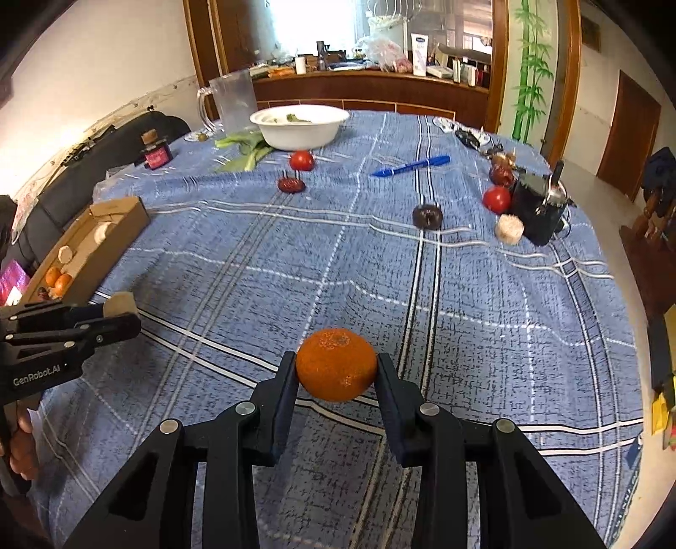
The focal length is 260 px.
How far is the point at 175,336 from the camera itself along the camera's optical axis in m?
0.166

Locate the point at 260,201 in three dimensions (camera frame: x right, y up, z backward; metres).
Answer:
(-0.080, 0.098, -0.265)

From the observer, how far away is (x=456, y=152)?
319 mm

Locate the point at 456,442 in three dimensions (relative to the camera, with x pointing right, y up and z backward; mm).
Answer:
(35, -44, -60)

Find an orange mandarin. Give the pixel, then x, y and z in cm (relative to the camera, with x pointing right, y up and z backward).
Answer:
[335, 364], at (0.0, -3.0, -10.2)

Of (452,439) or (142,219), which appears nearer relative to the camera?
(452,439)

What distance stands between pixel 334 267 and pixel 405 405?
130 mm

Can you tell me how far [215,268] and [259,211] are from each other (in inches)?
3.20

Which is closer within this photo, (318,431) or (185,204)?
(318,431)

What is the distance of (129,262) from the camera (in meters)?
0.228

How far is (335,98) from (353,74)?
0.127 m

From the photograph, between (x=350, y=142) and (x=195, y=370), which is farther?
(x=350, y=142)

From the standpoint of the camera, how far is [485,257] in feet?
0.591

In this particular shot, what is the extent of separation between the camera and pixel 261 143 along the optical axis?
1.179 ft

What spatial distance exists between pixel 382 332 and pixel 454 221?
128 millimetres

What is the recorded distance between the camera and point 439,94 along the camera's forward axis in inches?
23.81

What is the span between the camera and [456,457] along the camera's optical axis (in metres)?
0.054

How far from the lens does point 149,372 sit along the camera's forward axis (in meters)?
0.148
